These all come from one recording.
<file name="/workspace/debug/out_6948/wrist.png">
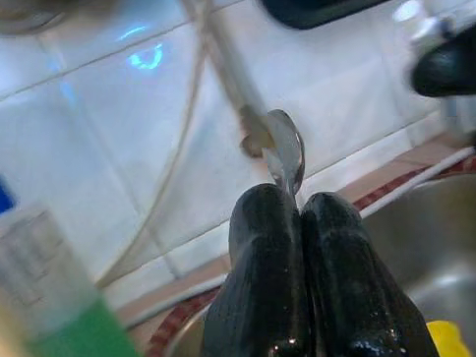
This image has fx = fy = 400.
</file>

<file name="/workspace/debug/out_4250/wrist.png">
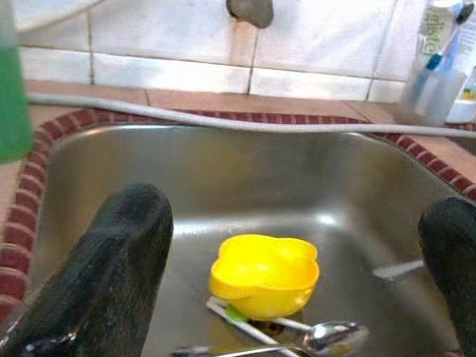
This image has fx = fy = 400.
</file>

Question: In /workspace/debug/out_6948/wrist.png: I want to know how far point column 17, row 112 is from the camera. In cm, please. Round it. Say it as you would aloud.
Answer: Forty-four centimetres

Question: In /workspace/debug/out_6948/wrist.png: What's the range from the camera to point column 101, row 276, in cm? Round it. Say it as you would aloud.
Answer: Forty-six centimetres

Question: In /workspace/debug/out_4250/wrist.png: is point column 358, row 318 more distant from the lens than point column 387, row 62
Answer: No

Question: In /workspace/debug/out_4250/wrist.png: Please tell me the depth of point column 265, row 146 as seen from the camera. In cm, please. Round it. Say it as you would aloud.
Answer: Forty-six centimetres

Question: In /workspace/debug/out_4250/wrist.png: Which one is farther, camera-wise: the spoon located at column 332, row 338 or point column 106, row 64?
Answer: Point column 106, row 64

